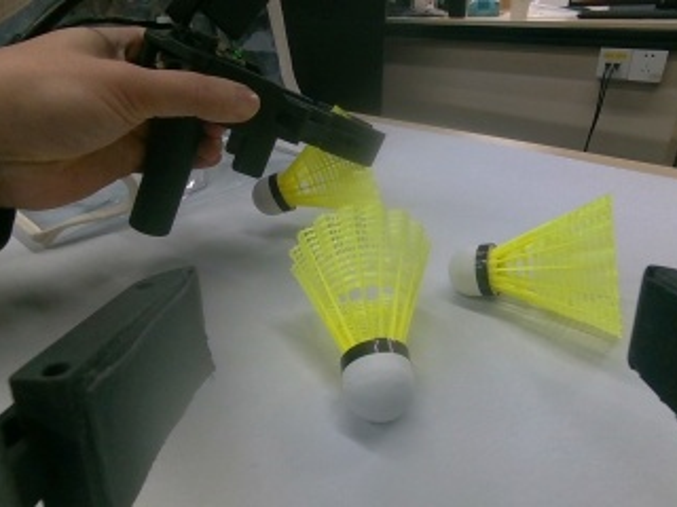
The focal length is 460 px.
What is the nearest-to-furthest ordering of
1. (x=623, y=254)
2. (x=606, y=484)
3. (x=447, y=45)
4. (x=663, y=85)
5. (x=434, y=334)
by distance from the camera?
(x=606, y=484) → (x=434, y=334) → (x=623, y=254) → (x=663, y=85) → (x=447, y=45)

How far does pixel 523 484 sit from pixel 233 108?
19.7 cm

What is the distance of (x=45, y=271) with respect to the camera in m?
0.29

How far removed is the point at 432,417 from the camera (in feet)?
0.56

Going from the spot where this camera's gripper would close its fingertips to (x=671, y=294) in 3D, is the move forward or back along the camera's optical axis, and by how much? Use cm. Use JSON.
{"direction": "back", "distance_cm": 3.3}

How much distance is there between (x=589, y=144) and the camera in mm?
1311

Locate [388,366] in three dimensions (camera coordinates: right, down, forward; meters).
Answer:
(0.018, 0.039, 0.159)

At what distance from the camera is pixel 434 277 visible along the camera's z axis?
25.4cm

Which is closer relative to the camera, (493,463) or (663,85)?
(493,463)

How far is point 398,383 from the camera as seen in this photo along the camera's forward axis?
0.16m

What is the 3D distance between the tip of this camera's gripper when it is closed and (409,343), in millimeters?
103

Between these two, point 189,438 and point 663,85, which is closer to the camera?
point 189,438

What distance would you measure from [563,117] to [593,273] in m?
1.35

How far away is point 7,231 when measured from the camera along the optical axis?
0.24 meters

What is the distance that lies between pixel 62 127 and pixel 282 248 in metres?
0.13

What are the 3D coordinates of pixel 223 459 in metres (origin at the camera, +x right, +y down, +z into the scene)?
(-0.039, 0.071, 0.161)

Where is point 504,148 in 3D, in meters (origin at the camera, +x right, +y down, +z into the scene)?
(0.169, -0.107, 0.455)

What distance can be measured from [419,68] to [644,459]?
1.61 m

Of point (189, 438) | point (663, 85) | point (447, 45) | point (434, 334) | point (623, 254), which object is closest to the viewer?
point (189, 438)

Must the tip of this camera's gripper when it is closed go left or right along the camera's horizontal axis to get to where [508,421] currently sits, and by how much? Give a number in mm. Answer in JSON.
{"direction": "right", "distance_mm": 45}

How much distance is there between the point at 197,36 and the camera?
9.22 inches

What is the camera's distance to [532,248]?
0.673ft

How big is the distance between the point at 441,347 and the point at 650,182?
0.916ft

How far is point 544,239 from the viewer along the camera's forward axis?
20.1 cm

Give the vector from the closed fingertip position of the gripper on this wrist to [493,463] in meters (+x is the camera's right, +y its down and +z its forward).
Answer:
(0.034, 0.065, 0.039)

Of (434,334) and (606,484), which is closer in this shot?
(606,484)

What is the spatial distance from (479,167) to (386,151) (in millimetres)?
103
